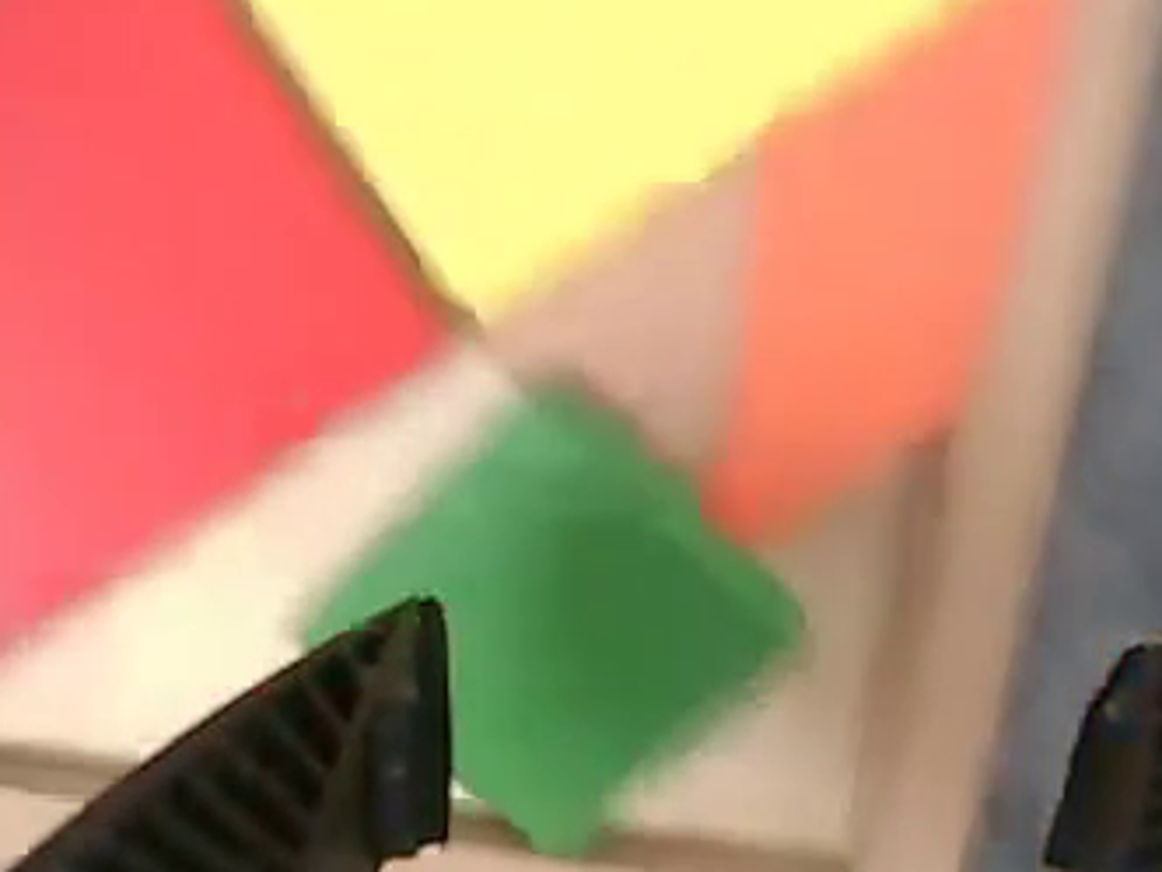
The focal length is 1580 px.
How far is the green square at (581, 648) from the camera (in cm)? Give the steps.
Physical span ~ 3.7 cm
Edge pixels: (423, 490), (680, 747)
Span in the image = sqrt((680 - 423)**2 + (747 - 490)**2) = 363 px
Distance from the camera = focal length * physical span / span in the image = 1580 * 3.7 / 363 = 16.1 cm
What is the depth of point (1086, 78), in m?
0.17
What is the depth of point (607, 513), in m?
0.15
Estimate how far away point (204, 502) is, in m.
0.16
